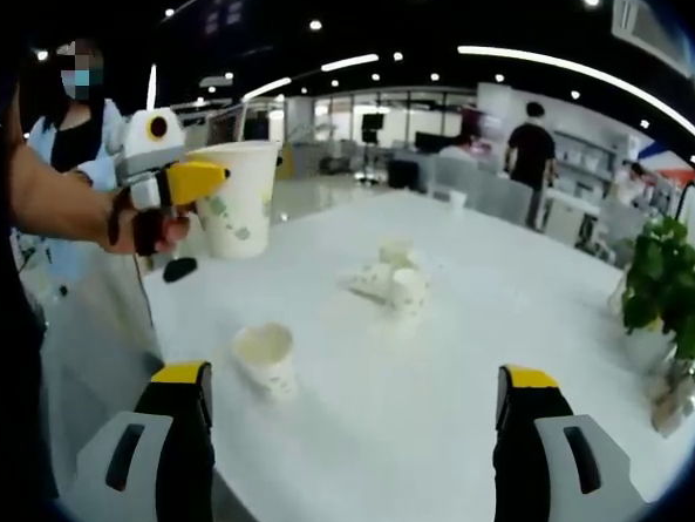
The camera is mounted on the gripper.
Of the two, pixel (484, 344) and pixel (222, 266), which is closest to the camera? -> pixel (484, 344)
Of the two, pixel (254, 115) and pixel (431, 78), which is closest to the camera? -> pixel (431, 78)
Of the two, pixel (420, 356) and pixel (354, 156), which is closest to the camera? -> pixel (420, 356)
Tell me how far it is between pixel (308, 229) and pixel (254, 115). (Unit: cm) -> 627.5
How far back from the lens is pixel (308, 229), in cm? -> 75.9
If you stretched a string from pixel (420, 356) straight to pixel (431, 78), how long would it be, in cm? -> 550.8
